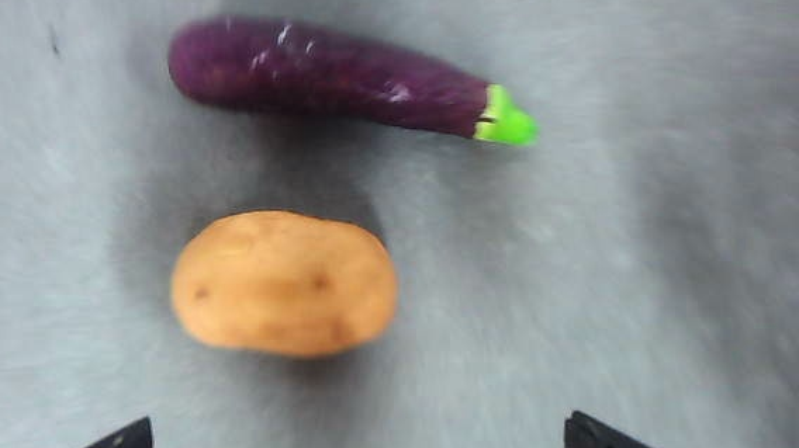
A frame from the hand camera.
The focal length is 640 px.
[request] ok so the purple eggplant at [336, 80] or the orange-brown potato at [286, 282], which is the big one
[reply] The purple eggplant.
[request] Which of these two is further from the camera: the purple eggplant at [336, 80], the orange-brown potato at [286, 282]?
[reply] The purple eggplant.
[request] For a 4 cm opening, is the orange-brown potato at [286, 282] narrow enough? (yes/no)
[reply] No.
[request] Teleop here, how wide is the purple eggplant at [336, 80] so I can set the jaws?
[reply] 4 cm.
